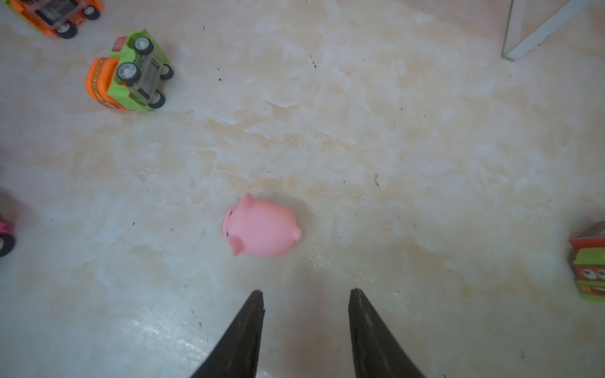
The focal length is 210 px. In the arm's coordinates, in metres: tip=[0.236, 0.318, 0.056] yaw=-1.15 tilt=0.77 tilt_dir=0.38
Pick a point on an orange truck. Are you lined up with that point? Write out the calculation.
Orange truck: at (55, 16)
Spot straight below the gripper: (300, 285)
Offset right in the picture ≈ -0.185 m
Offset up in the picture ≈ 0.178 m
Picture right, in the arm's axes = (cos(yaw), sin(yaw)) = (cos(-1.15), sin(-1.15)) = (0.408, -0.913)
Picture up, in the arm's axes = (-sin(yaw), cos(yaw)) = (0.913, 0.408)
Move = offset right × picture right + offset up × picture up = -0.185 × (0.408, -0.913) + 0.178 × (0.913, 0.408) = (0.087, 0.242) m
New position = tip + move = (0.236, 0.318) + (0.087, 0.242) = (0.323, 0.560) m
Distance to move = √(0.087² + 0.242²) = 0.257 m
Lined up (within 0.02 m)? 0.257 ≥ 0.02, so no
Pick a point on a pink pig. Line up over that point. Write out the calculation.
Pink pig: at (261, 231)
Spot straight below the gripper: (300, 285)
Offset right in the picture ≈ -0.023 m
Offset up in the picture ≈ 0.030 m
Picture right, in the arm's axes = (cos(yaw), sin(yaw)) = (cos(-1.15), sin(-1.15)) = (0.408, -0.913)
Picture up, in the arm's axes = (-sin(yaw), cos(yaw)) = (0.913, 0.408)
Move = offset right × picture right + offset up × picture up = -0.023 × (0.408, -0.913) + 0.030 × (0.913, 0.408) = (0.018, 0.033) m
New position = tip + move = (0.236, 0.318) + (0.018, 0.033) = (0.254, 0.351) m
Distance to move = √(0.018² + 0.033²) = 0.038 m
Lined up before the move (within 0.02 m)? 0.038 ≥ 0.02, so no
